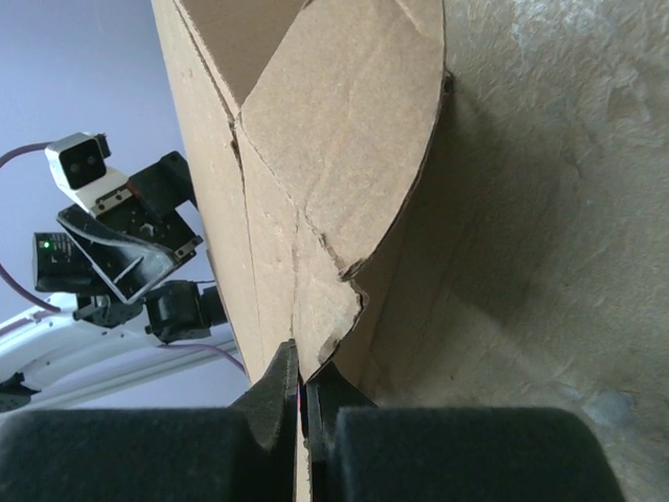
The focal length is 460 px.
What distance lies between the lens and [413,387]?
0.21 metres

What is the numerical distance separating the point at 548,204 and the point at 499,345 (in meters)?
0.05

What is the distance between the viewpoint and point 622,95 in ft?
0.29

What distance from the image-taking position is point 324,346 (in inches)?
4.23

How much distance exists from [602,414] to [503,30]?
0.10m

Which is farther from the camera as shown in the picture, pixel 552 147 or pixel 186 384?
pixel 186 384

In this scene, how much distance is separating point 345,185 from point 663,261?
64 millimetres

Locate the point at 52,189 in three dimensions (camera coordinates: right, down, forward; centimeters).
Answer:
(-51.7, -11.2, 80.1)

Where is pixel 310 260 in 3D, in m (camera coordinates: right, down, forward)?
(-0.006, 0.002, 0.109)

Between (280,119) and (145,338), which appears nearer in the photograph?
(280,119)

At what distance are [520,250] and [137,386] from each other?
38.57 inches

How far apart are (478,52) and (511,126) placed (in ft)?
0.07

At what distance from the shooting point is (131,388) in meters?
0.93

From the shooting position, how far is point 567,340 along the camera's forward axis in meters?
0.12

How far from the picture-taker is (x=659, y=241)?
0.09 m

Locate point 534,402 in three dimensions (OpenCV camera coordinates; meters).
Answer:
(0.059, 0.045, 0.137)

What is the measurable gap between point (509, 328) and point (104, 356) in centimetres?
63.6

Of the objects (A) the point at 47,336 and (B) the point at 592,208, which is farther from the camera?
(A) the point at 47,336

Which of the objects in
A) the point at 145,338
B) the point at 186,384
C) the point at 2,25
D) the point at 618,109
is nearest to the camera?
the point at 618,109

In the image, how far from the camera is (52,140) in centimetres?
78.1

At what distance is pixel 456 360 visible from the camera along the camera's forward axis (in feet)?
0.56

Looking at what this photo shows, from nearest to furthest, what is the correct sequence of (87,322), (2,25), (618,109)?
1. (618,109)
2. (87,322)
3. (2,25)

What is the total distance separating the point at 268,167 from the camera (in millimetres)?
119
